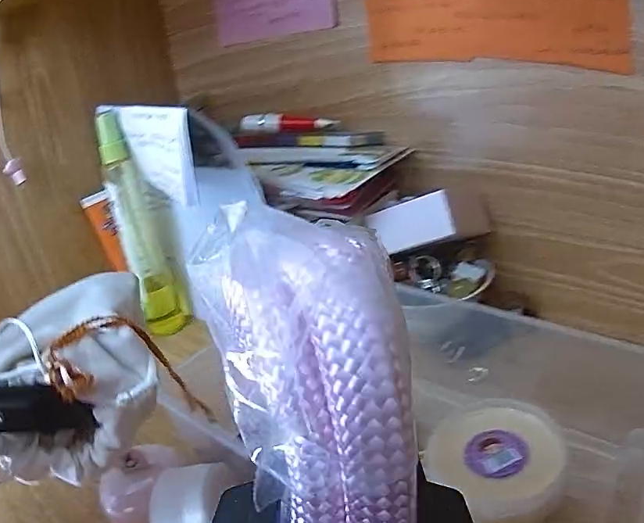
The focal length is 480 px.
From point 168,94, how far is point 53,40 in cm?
16.1

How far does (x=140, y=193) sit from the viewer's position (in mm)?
407

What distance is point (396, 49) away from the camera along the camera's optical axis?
0.370m

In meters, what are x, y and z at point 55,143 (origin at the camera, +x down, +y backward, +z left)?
(-0.128, -0.429, 0.268)

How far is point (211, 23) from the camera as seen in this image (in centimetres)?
46.6

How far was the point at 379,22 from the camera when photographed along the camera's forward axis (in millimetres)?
367

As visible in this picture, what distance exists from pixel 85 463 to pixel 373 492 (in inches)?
6.08

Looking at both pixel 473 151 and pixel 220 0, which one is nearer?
pixel 473 151

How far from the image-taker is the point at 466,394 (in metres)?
0.317

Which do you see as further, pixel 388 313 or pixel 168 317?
pixel 168 317

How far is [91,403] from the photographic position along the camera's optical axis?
0.552ft

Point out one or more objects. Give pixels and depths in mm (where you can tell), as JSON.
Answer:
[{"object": "clear plastic bag", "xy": [337, 420]}, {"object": "round tape roll", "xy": [497, 460], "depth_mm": 189}, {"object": "clear plastic bin", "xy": [563, 405]}]

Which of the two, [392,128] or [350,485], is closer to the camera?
[350,485]

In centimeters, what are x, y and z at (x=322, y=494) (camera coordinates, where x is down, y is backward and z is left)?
(3.7, -7.1, 0.0)

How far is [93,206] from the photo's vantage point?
46.3 cm

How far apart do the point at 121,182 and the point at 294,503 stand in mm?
379

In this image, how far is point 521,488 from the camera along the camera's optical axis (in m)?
0.171
